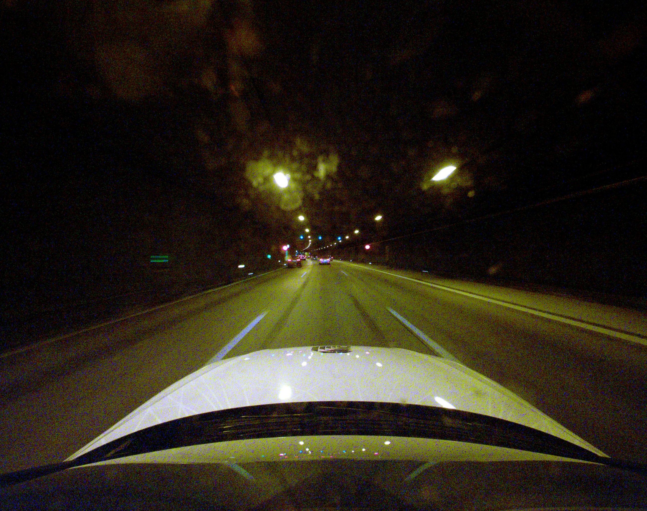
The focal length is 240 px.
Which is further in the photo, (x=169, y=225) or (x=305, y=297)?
(x=169, y=225)

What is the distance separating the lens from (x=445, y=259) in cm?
1834

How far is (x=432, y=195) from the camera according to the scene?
13.7 metres

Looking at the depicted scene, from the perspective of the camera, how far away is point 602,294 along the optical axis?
796 centimetres

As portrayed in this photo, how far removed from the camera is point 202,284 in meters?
12.1

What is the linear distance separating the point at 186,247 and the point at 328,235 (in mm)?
32495

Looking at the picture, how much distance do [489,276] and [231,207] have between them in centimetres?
1694

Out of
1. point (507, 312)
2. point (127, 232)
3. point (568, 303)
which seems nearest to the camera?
point (507, 312)

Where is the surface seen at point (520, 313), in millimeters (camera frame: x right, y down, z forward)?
(4880, 1480, 6140)

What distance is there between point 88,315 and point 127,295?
2634 mm

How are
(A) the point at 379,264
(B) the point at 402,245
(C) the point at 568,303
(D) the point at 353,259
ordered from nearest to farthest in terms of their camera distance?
(C) the point at 568,303
(B) the point at 402,245
(A) the point at 379,264
(D) the point at 353,259

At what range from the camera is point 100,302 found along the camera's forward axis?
24.3ft

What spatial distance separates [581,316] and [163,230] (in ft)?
46.0

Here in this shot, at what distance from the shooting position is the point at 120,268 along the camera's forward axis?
26.8 feet

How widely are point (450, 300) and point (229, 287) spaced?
973cm

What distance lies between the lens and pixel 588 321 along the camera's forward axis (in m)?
5.30

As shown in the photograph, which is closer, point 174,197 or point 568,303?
point 568,303

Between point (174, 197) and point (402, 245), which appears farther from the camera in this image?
point (402, 245)

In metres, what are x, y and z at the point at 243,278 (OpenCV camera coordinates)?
(-6.14, 1.72, 17.62)

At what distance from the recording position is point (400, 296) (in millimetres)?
8758

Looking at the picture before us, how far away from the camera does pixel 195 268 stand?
12.9 m

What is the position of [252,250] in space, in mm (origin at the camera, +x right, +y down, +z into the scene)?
(-7343, -303, 23593)

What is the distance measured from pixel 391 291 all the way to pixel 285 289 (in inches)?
186
